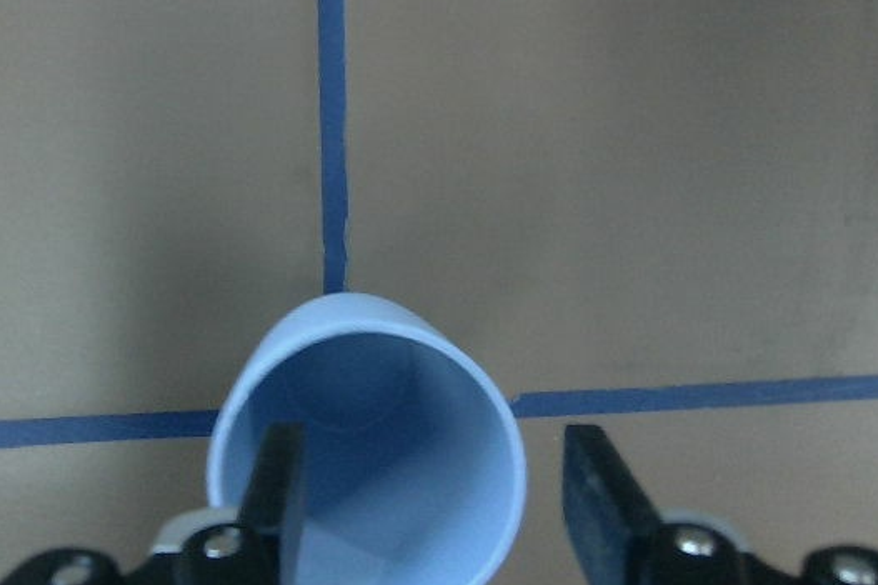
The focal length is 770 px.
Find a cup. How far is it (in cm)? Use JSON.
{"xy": [417, 495], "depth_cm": 24.0}
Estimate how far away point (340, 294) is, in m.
0.282
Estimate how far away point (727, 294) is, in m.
0.302
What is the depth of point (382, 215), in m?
0.288
